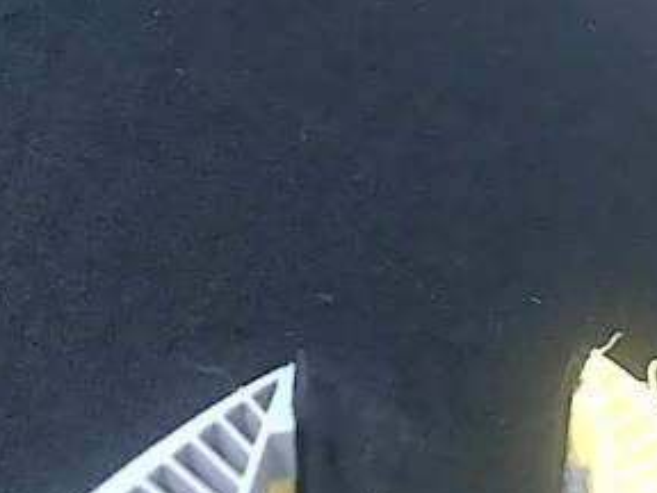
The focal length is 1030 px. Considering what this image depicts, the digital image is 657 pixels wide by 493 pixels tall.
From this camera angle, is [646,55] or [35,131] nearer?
[35,131]

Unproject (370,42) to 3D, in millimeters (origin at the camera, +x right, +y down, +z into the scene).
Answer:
(17, -82, 416)

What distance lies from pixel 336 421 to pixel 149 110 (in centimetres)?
14.3

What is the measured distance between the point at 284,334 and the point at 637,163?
6.32 inches

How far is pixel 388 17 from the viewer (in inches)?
16.96

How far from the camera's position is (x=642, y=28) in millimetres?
449

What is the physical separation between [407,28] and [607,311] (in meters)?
0.162

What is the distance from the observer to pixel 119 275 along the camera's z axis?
0.312 m

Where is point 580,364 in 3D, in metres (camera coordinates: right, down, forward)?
(0.076, 0.035, 0.306)

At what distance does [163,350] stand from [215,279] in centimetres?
3.1

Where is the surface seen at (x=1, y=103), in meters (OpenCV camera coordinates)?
(-0.110, -0.048, 0.362)

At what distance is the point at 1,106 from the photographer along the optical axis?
36.1 centimetres

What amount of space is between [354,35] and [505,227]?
0.385 feet

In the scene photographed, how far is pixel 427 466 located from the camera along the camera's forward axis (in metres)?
0.274

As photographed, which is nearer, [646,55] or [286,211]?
[286,211]

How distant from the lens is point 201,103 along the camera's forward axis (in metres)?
0.375

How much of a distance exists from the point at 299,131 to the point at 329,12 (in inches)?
3.18

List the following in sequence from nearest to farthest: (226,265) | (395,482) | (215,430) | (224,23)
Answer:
(215,430)
(395,482)
(226,265)
(224,23)

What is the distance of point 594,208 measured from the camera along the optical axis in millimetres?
358

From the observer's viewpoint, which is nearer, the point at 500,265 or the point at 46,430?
the point at 46,430

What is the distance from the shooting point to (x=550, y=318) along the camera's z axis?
0.318 m

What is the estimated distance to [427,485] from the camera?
271 mm

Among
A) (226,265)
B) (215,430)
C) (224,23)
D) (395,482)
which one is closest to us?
(215,430)
